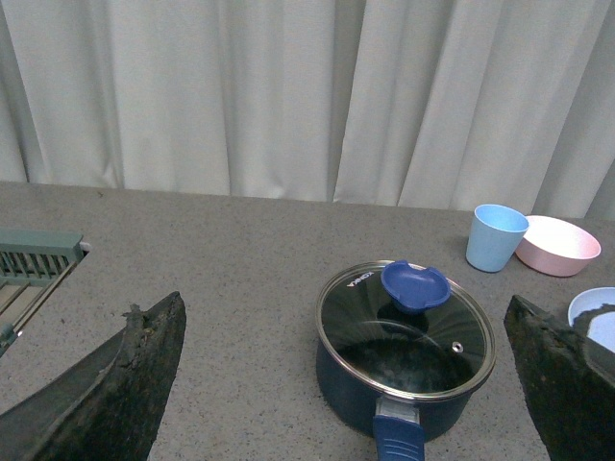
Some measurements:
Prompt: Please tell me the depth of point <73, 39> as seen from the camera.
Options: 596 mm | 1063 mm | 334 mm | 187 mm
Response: 596 mm

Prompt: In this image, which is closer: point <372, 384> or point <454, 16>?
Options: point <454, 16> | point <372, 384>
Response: point <372, 384>

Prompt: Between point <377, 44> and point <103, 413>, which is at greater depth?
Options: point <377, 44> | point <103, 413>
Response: point <377, 44>

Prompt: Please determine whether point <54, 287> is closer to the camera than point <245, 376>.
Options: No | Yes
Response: No

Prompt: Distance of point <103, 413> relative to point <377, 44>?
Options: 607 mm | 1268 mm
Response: 607 mm

